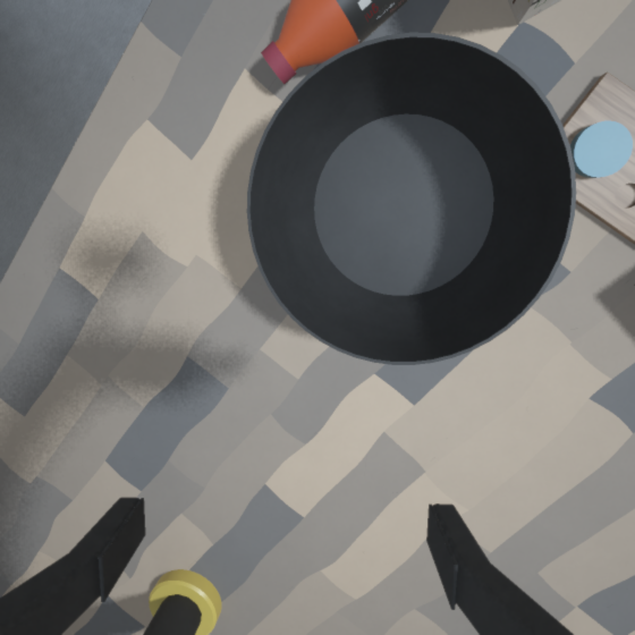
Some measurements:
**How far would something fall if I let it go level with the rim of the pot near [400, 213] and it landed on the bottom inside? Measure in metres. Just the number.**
0.128

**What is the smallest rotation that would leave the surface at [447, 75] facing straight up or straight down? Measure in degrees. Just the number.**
83

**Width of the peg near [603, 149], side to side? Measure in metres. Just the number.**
0.041

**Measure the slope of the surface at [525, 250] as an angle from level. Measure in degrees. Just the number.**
83

